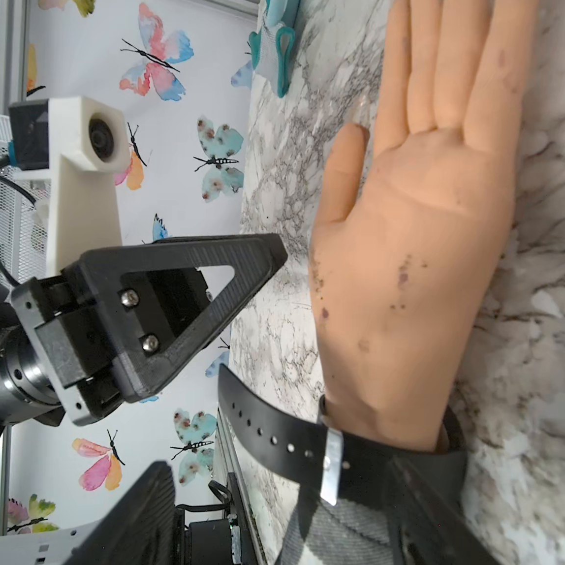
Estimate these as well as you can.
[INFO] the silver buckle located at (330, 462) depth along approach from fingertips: 0.01 m.
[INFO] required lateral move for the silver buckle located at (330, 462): Right.
